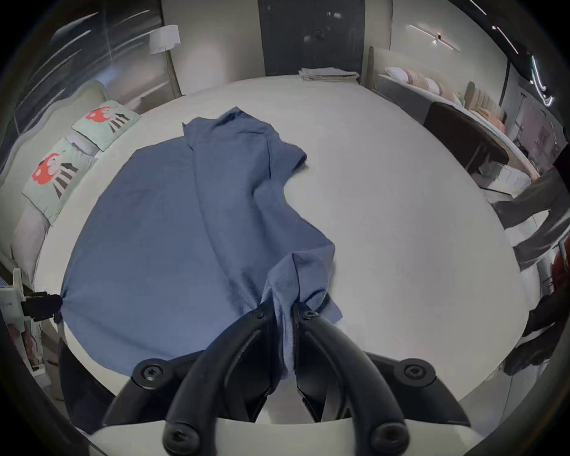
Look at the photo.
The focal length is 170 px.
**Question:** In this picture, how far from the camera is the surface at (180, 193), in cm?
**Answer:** about 22.4 centimeters

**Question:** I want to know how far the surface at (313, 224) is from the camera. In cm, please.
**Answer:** about 19.6 centimeters

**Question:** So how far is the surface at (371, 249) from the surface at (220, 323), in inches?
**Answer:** about 6.7 inches

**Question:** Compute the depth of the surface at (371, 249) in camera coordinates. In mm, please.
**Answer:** about 176 millimeters

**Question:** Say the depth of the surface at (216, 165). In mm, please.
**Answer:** about 241 millimeters

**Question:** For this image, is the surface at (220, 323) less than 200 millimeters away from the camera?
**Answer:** yes

